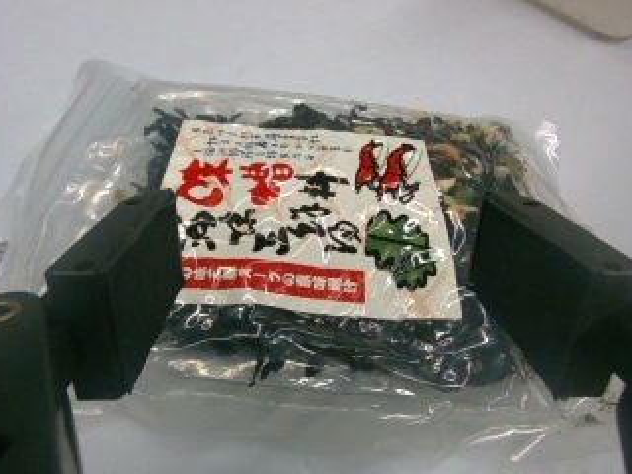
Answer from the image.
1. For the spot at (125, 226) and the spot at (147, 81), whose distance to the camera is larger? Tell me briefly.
The farther one is the spot at (147, 81).
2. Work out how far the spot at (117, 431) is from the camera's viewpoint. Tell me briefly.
It's about 141 mm away.
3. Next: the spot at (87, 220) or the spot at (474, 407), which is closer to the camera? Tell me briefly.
Pretty sure it's the spot at (474, 407).
